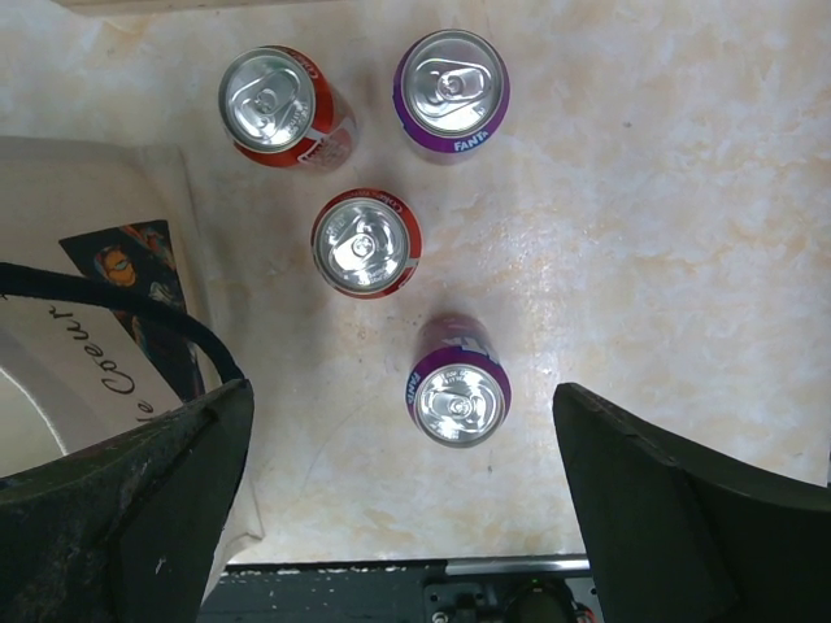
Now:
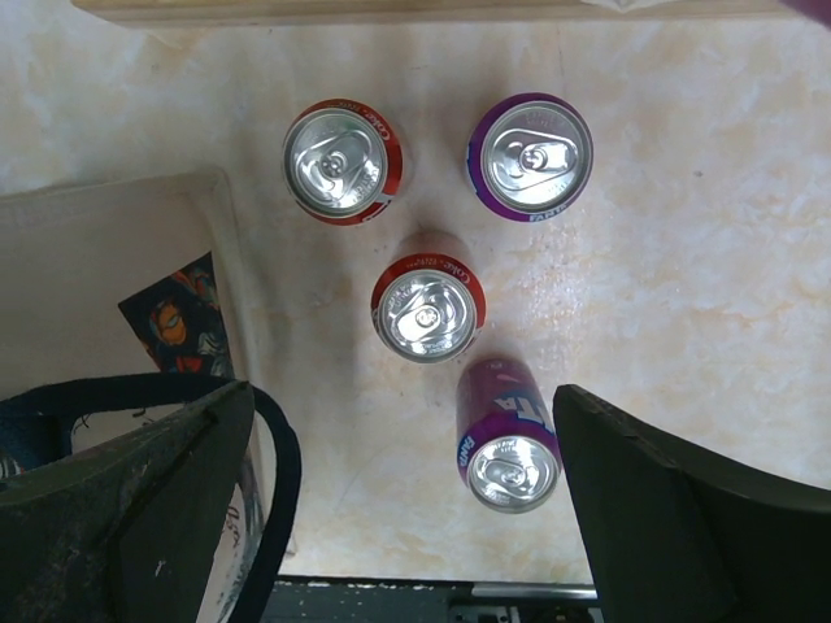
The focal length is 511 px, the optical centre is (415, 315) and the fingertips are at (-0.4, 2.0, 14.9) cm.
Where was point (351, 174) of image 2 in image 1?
[282, 110]
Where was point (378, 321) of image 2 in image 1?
[316, 255]
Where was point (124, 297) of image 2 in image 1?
[66, 236]
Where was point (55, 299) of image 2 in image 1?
out of view
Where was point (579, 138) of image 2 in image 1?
[493, 66]
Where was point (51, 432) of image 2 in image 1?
out of view
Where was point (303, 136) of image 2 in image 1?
[235, 79]
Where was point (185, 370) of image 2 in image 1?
[135, 311]
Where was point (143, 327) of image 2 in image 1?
[87, 264]
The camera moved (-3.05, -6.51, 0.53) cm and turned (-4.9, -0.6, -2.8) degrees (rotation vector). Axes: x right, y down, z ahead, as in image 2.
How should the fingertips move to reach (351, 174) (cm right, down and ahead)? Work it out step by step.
In image 1: (282, 110)
Lens distortion: small
Corrected for the turn = (282, 110) rotated by (4.9, 0.6, 2.8) degrees = (294, 51)
Disparity in y = 51 - 174 = -123 px
Pixels from centre = 51 - 315 = -264 px
Depth = (focal length * move down - pixels from centre * move ahead) / disparity = (511 * (-6.51) - (-264) * 0.53) / (-123) = (-3326.61 - (-139.92)) / (-123) = -3186.69 / (-123) = 25.9 cm
Right of the camera = (x - centre x) * depth / focal length = (351 - 415) * 25.9 / 511 = -3.2 cm
Down from the camera = (y - centre y) * depth / focal length = (174 - 315) * 25.9 / 511 = -7.1 cm
Offset = (right, down, depth) - fingertips = (-3.2, -7.1, 25.9) - (-0.4, 2.0, 14.9) = (-2.8, -9.1, 11.0) cm
Between the fingers? no
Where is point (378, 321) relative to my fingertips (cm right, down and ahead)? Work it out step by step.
In image 1: (316, 255)
Lens distortion: small
Corrected for the turn = (316, 255) rotated by (4.9, 0.6, 2.8) degrees = (324, 206)
Disparity in y = 206 - 321 = -115 px
Pixels from centre = 206 - 315 = -109 px
Depth = (focal length * move down - pixels from centre * move ahead) / disparity = (511 * (-6.51) - (-109) * 0.53) / (-115) = (-3326.61 - (-57.77)) / (-115) = -3268.84 / (-115) = 28.4 cm
Right of the camera = (x - centre x) * depth / focal length = (378 - 415) * 28.4 / 511 = -2.1 cm
Down from the camera = (y - centre y) * depth / focal length = (321 - 315) * 28.4 / 511 = 0.3 cm
Offset = (right, down, depth) - fingertips = (-2.1, 0.3, 28.4) - (-0.4, 2.0, 14.9) = (-1.7, -1.7, 13.5) cm
Between the fingers? no
